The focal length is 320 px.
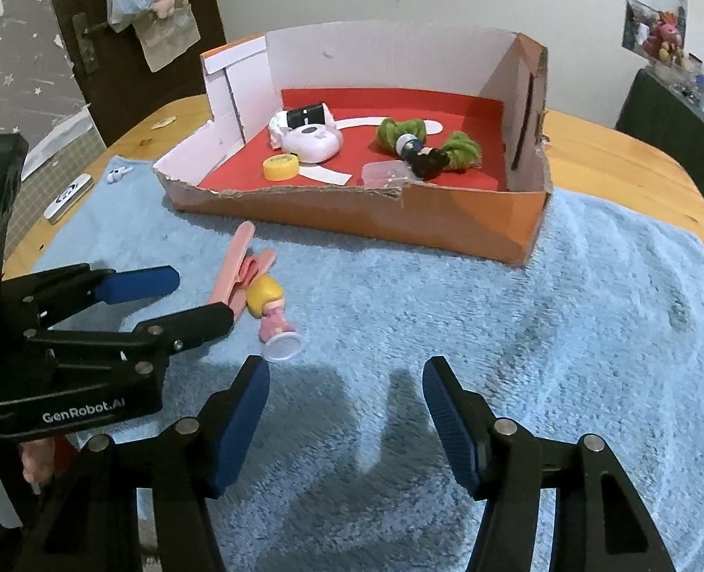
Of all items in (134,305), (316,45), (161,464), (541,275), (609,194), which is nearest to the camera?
(161,464)

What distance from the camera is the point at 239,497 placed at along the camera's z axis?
11.3 cm

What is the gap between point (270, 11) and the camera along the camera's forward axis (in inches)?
39.83

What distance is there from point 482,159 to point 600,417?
0.703 ft

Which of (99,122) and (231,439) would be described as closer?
(231,439)

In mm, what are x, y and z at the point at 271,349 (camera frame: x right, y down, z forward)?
(-39, 31, 150)

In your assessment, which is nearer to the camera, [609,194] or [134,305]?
[134,305]

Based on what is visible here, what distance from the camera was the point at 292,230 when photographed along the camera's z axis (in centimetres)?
21.3

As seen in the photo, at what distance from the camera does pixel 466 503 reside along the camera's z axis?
4.08 inches

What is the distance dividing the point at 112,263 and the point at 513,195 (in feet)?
0.970

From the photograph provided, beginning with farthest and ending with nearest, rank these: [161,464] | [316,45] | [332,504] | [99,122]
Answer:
[99,122] → [316,45] → [332,504] → [161,464]

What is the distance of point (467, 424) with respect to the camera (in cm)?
7.7

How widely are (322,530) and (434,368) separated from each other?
8.2 cm

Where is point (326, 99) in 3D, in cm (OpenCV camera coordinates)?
(-2.8, -21.6, 32.6)

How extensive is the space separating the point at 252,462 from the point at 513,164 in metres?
0.277

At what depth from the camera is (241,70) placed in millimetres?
266

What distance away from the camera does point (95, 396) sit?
0.257 ft

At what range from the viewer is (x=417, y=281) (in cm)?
17.7

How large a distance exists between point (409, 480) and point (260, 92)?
14.98 inches

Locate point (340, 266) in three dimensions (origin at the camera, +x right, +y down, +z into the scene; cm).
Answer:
(-0.7, -1.1, 19.0)

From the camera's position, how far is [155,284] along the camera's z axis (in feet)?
0.588

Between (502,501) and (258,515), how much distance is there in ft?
0.350

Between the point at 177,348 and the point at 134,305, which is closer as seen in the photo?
the point at 177,348
